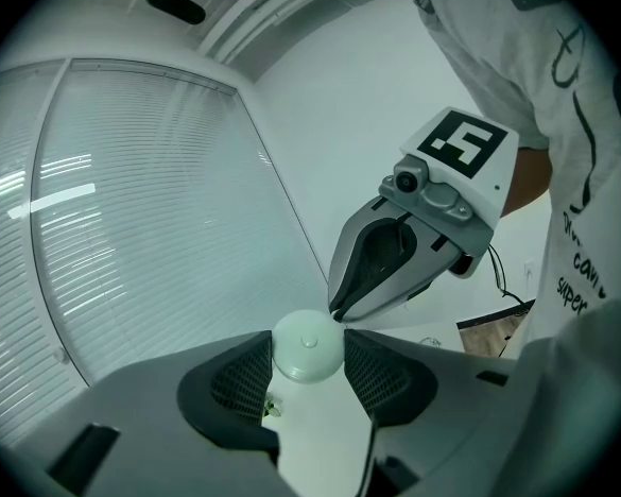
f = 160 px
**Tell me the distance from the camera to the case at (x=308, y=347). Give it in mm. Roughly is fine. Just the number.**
94

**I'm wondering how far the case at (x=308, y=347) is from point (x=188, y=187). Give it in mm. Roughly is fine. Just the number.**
687

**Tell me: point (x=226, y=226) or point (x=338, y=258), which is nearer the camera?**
point (x=338, y=258)

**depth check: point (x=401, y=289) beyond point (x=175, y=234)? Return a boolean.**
False

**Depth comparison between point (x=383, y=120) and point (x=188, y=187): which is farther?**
point (x=383, y=120)

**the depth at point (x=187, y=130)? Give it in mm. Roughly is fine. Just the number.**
526

